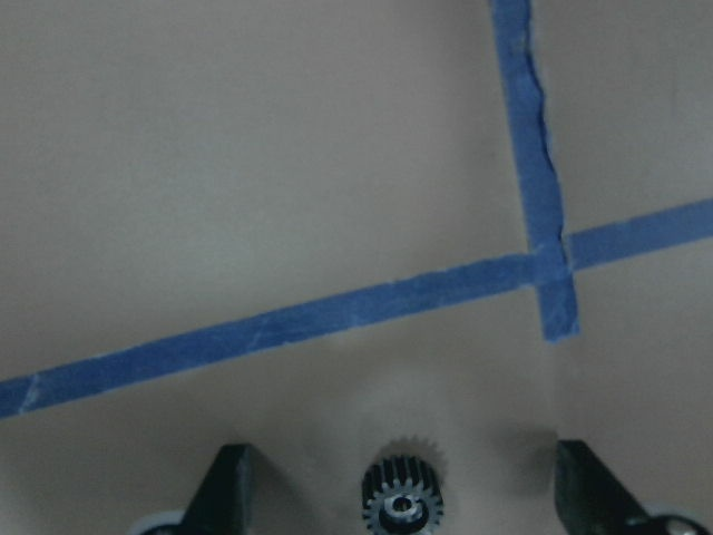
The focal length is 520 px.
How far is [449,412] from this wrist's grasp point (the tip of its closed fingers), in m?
0.029

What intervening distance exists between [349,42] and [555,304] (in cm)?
8.3

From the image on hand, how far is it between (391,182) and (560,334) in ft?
0.200

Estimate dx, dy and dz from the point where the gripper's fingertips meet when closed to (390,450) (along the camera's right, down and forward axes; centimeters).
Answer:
(-0.4, -0.7, -1.6)

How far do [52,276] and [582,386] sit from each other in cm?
14.1

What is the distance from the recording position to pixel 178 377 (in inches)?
5.36

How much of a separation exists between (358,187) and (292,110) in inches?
0.93

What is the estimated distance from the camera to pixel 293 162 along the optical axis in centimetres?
12.4

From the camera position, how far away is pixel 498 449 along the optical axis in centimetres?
14.5

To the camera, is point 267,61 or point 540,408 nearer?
point 267,61

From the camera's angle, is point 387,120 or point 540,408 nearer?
point 387,120

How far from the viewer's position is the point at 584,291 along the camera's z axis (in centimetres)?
13.5

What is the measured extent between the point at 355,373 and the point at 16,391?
0.090m

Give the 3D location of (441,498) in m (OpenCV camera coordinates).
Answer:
(0.022, 0.062, 0.140)

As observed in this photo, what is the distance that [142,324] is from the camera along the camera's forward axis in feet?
0.435

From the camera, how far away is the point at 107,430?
0.457ft

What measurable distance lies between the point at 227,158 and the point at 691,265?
0.396 ft

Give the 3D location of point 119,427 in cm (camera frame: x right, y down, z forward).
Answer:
(-6.5, 4.3, 13.9)

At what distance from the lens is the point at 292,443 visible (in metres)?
0.142

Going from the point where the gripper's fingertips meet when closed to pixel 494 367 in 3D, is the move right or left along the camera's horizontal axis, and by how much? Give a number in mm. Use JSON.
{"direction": "right", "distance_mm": 24}

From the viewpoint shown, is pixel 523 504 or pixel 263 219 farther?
pixel 523 504

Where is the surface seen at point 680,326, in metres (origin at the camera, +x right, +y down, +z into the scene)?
(0.086, 0.015, 0.138)

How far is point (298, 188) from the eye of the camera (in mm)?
125

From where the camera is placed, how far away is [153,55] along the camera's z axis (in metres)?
0.117
